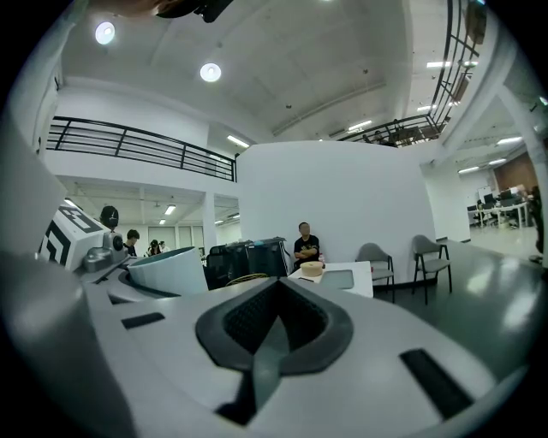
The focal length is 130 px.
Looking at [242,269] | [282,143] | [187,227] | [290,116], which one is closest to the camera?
[242,269]

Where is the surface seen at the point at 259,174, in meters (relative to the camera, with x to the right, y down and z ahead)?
(-0.460, -1.008, 3.058)

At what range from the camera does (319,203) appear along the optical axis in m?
2.18

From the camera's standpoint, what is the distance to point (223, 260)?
199.5cm

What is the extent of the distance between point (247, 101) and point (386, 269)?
21.190ft

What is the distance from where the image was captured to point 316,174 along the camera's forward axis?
2.24 metres

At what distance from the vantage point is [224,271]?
75.24 inches

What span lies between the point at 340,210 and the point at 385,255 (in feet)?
3.17

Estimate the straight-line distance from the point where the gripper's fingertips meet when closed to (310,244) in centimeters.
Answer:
204.3

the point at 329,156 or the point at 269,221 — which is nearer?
the point at 329,156

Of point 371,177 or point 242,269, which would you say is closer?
point 371,177

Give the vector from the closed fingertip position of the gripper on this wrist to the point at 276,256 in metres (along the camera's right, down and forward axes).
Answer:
(-0.020, 0.571, 1.849)

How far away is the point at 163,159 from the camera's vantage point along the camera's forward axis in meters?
2.30

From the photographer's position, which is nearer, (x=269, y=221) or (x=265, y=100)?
(x=269, y=221)

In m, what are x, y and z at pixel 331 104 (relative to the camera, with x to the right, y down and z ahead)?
(2.301, -4.764, 4.266)

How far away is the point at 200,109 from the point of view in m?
3.07

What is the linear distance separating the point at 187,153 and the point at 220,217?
13.255 feet

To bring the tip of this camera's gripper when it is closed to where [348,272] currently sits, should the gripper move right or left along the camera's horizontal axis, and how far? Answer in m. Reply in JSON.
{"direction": "right", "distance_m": 0.582}

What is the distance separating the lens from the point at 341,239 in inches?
76.56

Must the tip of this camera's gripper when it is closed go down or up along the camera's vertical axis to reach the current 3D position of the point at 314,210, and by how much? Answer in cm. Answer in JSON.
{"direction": "up", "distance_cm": 14.6}

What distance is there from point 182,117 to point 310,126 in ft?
18.04

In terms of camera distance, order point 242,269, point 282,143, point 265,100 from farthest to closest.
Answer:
point 265,100 → point 282,143 → point 242,269

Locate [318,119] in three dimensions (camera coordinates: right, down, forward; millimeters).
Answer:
(1910, -4610, 5161)

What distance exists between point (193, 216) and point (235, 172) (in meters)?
2.99

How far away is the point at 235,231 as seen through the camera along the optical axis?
6.35m

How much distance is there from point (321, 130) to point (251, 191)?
557.1 centimetres

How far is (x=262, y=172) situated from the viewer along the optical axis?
2992mm
